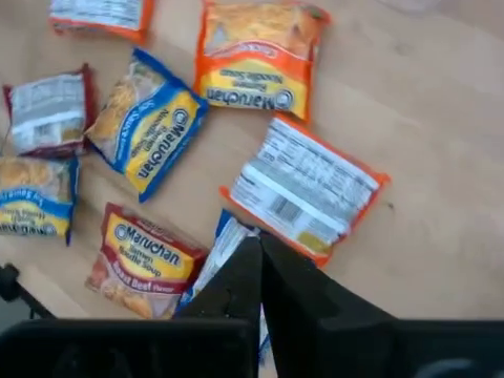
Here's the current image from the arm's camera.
the orange Chicken Flavor packet at <258, 37> depth along approach from the fingertips: 0.272 m.
the orange Chicken Flavor packet at <258, 37> offset left or right of the jaws: 0.024 m to the right.
Image-frame vertical shift to point the fingers at the orange Chicken Flavor packet at <258, 37>: Up.
